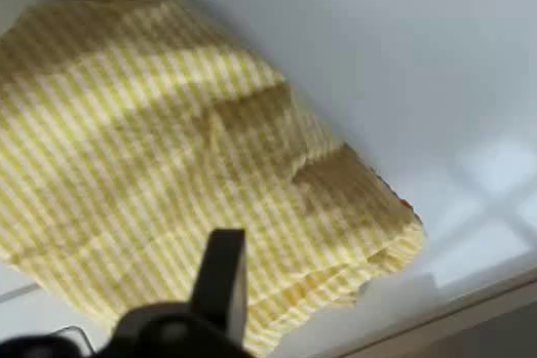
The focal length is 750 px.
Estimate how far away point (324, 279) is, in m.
0.436
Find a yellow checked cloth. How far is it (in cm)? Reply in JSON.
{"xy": [122, 138], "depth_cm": 40.5}
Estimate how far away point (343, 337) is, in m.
0.555
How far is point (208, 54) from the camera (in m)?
0.409
